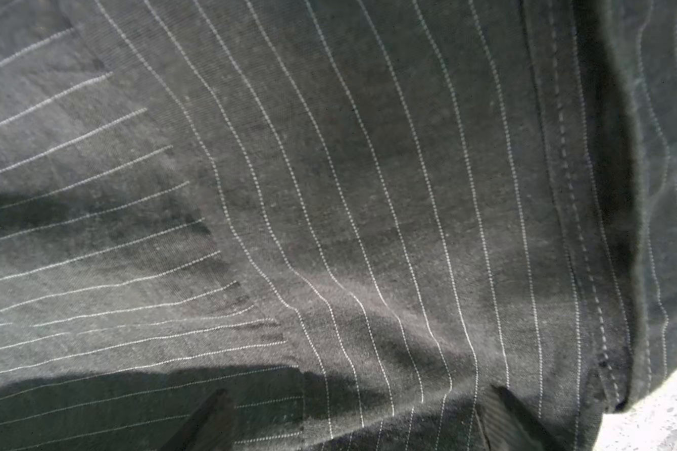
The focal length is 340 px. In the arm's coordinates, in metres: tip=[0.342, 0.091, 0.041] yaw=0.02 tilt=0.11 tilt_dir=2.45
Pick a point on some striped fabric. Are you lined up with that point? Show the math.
Striped fabric: pixel (308, 162)
Spot straight below the gripper: (356, 318)
Offset right in the image: about -0.014 m
Offset up in the image: about 0.055 m
Image right, in the arm's axes = (cos(yaw), sin(yaw)) = (cos(0.02), sin(0.02)) = (1.000, 0.020)
Image up, in the arm's axes = (-sin(yaw), cos(yaw)) = (-0.020, 1.000)
Move = offset right * image right + offset up * image up = -0.014 * (1.000, 0.020) + 0.055 * (-0.020, 1.000) = (-0.015, 0.055) m
Target = tip + move = (0.342, 0.091) + (-0.015, 0.055) = (0.327, 0.146) m
Distance to move = sqrt((-0.015)^2 + 0.055^2) = 0.057 m
Lined up (within 0.02 m)? 0.057 >= 0.02, so no
